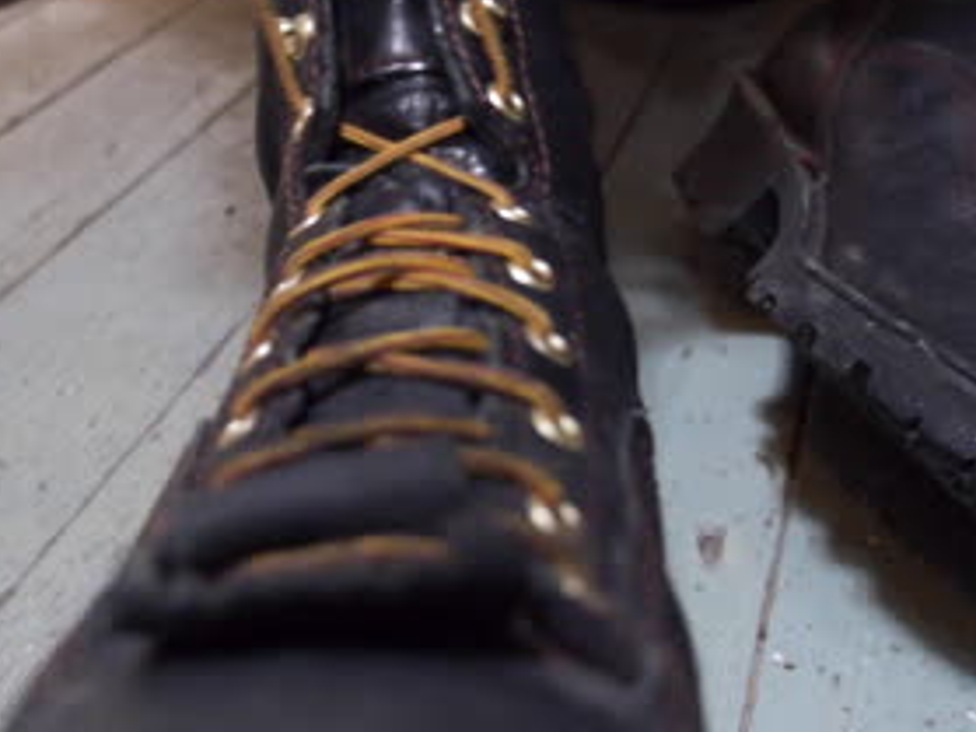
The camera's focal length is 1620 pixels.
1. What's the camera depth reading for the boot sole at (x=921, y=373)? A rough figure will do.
24 in.
